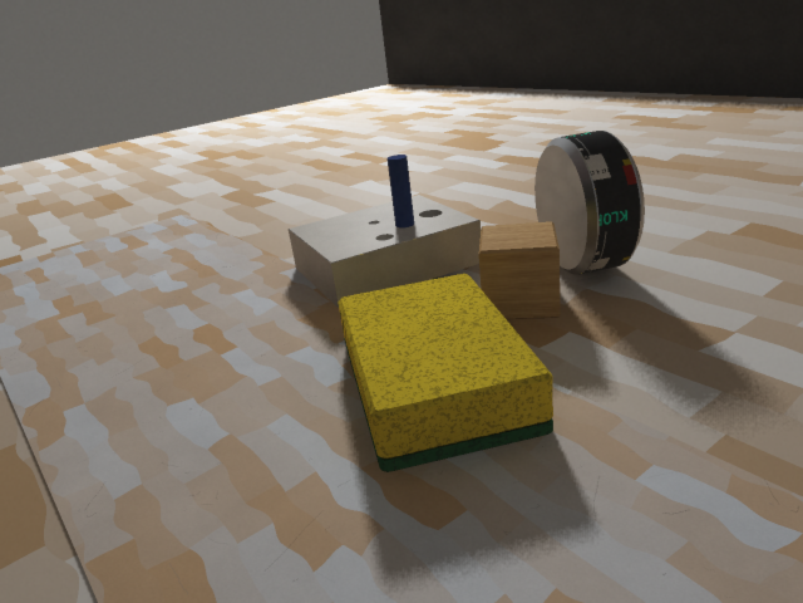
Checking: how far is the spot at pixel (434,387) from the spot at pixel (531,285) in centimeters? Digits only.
11.9

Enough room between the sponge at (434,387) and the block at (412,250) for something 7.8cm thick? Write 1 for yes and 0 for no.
0

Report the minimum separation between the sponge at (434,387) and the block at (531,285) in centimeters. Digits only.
0.5

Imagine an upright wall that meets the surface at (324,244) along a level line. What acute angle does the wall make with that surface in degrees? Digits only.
90

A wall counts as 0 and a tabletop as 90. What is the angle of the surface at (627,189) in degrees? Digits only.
25

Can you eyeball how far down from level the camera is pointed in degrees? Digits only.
25

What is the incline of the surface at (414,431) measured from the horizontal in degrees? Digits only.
90

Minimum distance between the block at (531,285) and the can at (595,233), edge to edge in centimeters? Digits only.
1.2

